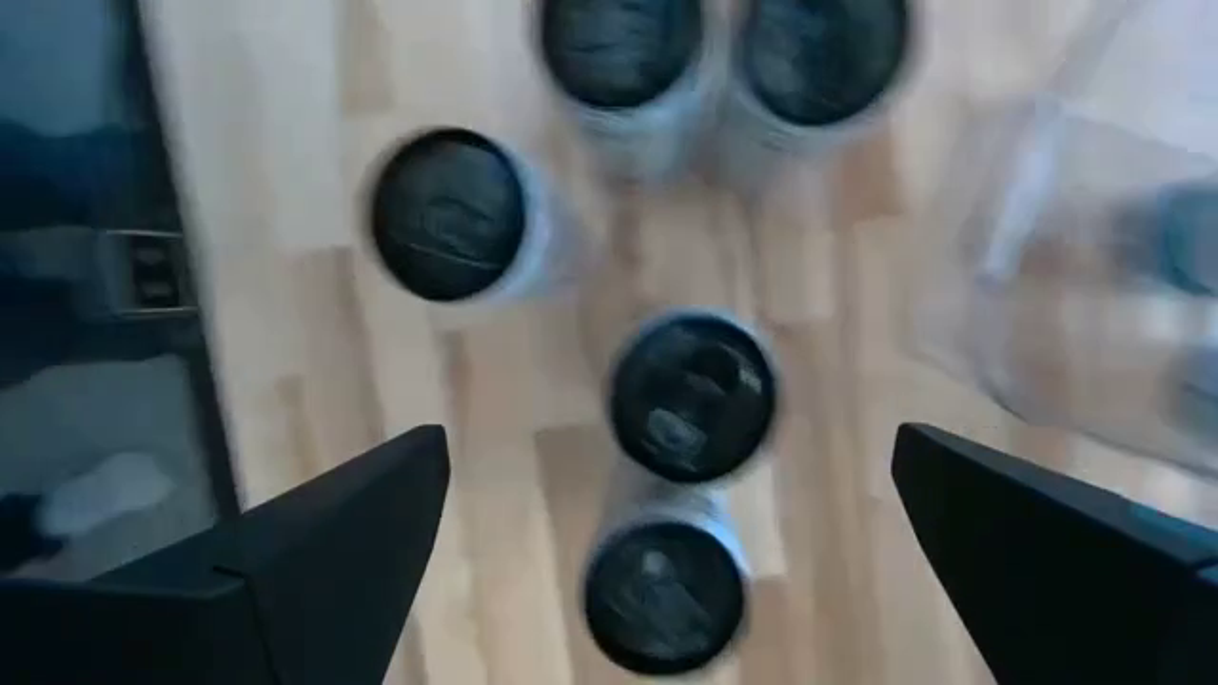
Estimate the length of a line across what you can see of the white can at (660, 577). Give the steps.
Physical size ≈ 5.2 cm
Endpoints: (591, 554), (746, 607)
Size in pixels = √((746 − 591)² + (607 − 554)²) = 164 px
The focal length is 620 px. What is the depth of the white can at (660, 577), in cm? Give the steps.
Depth = focal length × physical size ÷ size in pixels = 620 × 5.2 ÷ 164 = 19.7 cm
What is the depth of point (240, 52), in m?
0.347
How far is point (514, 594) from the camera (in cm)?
36.4
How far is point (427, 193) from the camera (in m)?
0.192
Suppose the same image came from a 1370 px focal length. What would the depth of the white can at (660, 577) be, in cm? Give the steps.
Depth = focal length × physical size ÷ size in pixels = 1370 × 5.2 ÷ 164 = 43.4 cm
